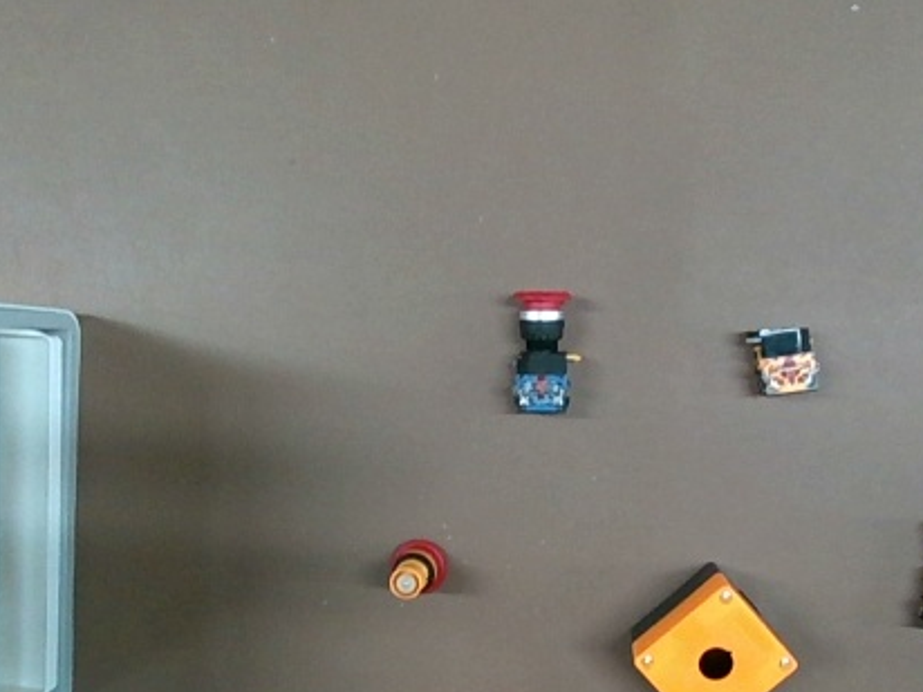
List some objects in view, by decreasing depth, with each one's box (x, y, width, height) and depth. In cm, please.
small toy figure: [390, 537, 58, 63], 56.6 cm
small toy figure: [513, 291, 67, 123], 55.6 cm
small toy figure: [746, 327, 74, 69], 54.9 cm

